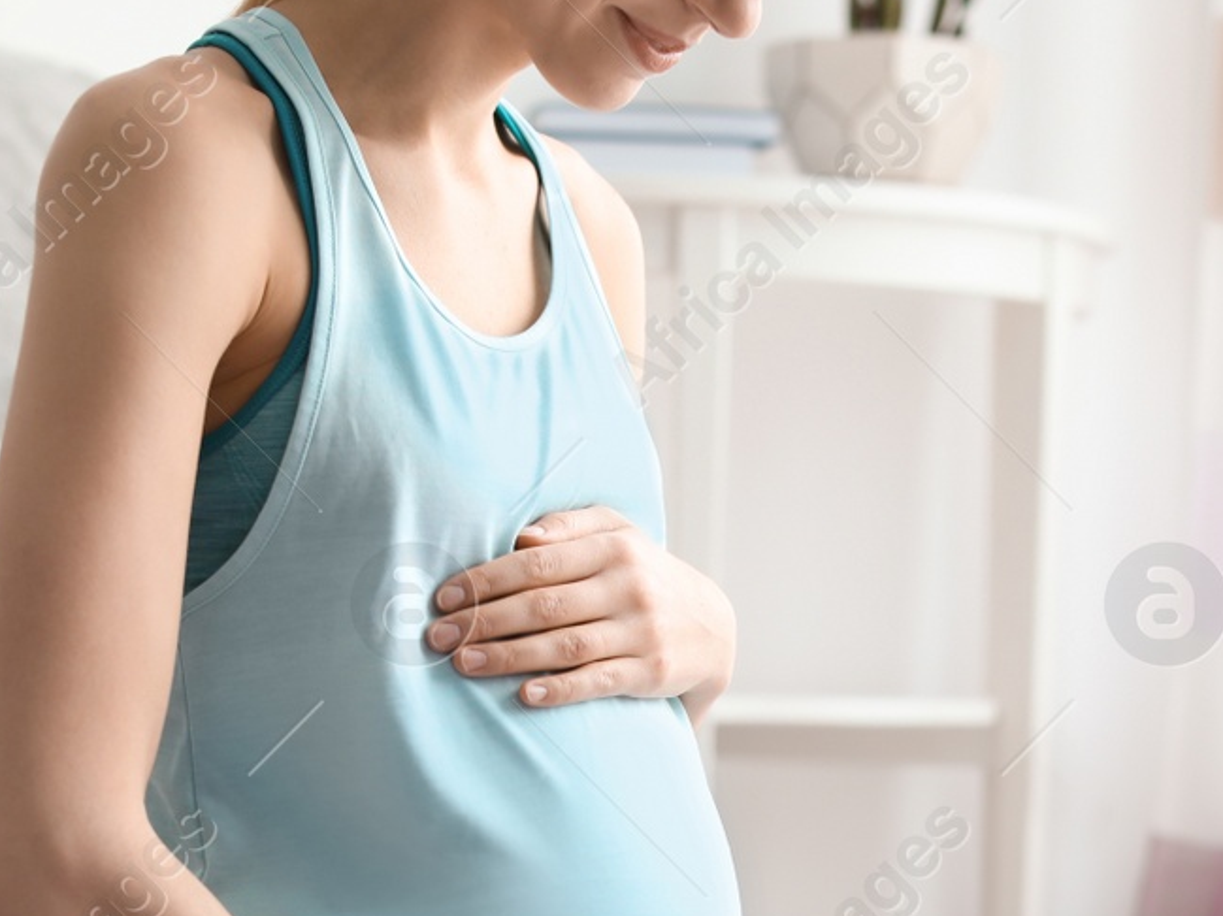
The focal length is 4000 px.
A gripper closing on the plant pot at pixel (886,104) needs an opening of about 12 cm.
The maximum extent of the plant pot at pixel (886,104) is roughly 19 cm.
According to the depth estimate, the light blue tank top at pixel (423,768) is 179 cm from the camera.
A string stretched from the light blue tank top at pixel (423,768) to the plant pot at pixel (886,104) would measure 183 cm.
